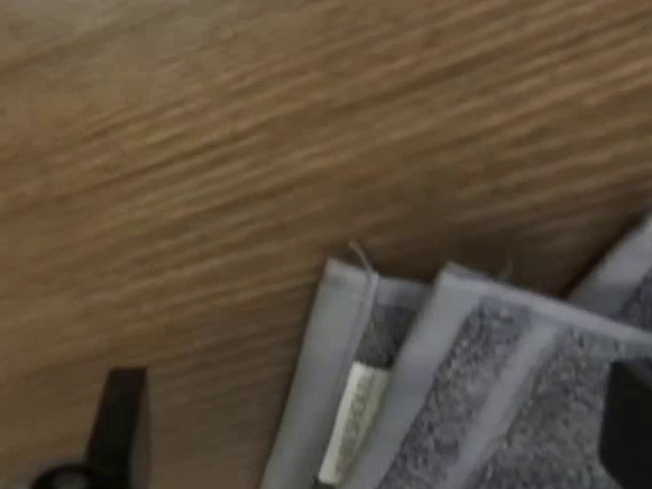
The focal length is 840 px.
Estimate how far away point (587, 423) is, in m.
0.235
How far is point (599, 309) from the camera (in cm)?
23.4
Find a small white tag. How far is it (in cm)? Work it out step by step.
Pixel: (368, 379)
Endpoints: (335, 484), (371, 368)
Span in pixels = √((371 − 335)² + (484 − 368)²) = 121 px
Real span ≈ 3.6 cm
Depth = focal length × real span ÷ span in pixels = 840 × 3.6 ÷ 121 = 25.0 cm
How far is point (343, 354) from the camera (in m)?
0.241
